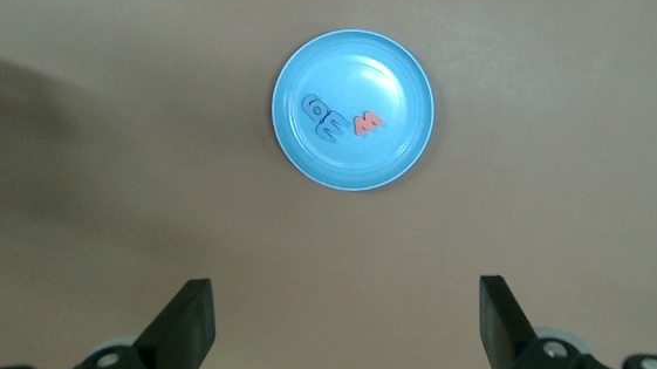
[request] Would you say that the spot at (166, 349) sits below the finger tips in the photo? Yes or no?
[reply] Yes.
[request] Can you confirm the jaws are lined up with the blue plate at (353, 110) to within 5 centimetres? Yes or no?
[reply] Yes.
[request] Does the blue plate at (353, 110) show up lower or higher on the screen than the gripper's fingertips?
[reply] In the picture, the blue plate at (353, 110) appears higher than the gripper's fingertips.
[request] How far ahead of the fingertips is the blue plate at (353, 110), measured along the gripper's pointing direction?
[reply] Close to 410 millimetres.
